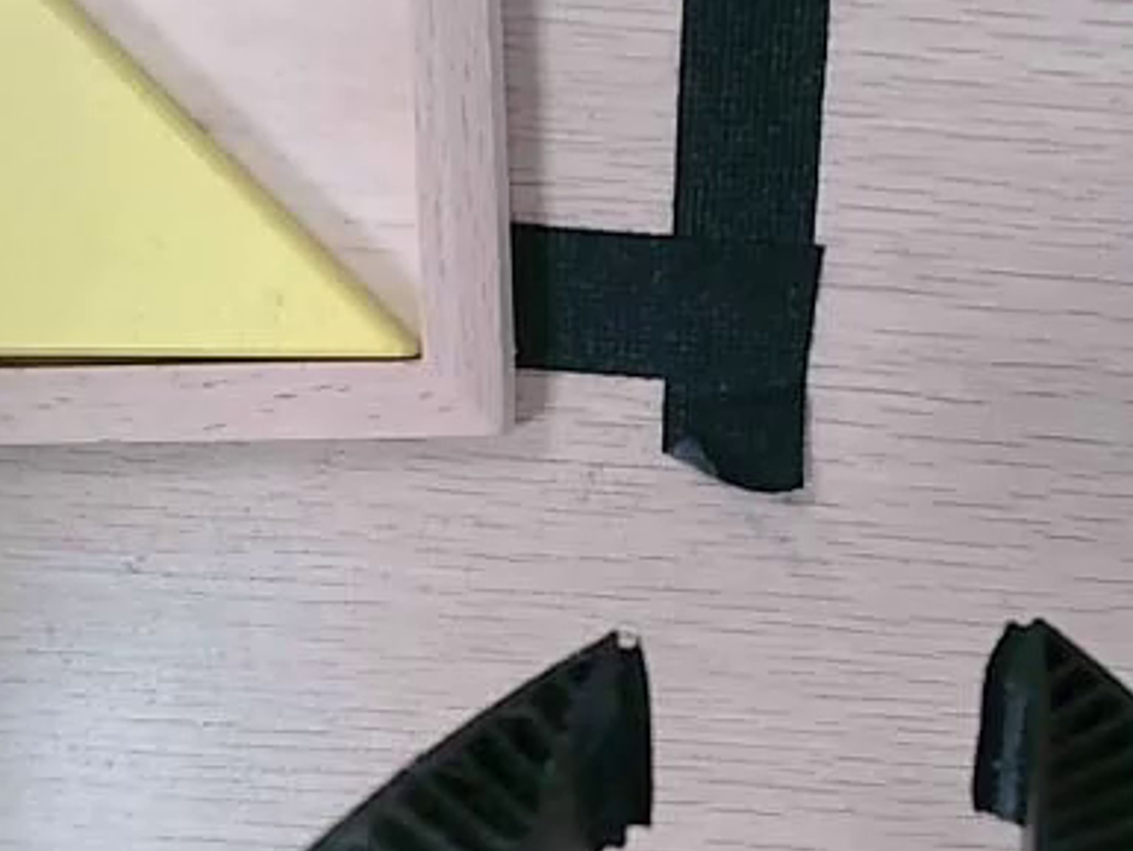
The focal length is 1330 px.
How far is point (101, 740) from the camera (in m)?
0.186
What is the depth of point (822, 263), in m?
0.175
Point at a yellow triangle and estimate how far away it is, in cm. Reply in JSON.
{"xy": [16, 201], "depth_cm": 16.6}
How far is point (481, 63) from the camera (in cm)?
16.5
